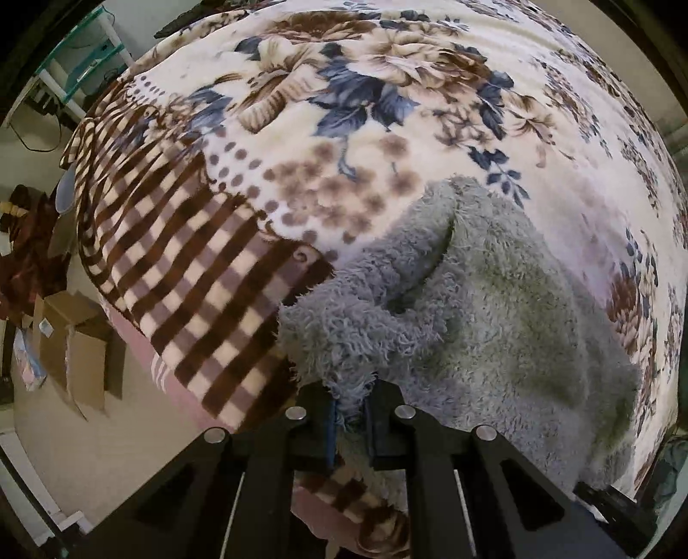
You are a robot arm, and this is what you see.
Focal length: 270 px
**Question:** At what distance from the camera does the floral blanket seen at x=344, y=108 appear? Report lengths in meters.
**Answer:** 0.187 m

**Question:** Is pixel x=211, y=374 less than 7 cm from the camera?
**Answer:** no

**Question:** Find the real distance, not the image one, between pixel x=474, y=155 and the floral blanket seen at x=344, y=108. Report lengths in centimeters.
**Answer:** 12.2 cm

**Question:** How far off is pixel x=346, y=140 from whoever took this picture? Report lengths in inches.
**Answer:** 7.3 in

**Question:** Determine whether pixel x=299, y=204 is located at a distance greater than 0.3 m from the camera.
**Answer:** no

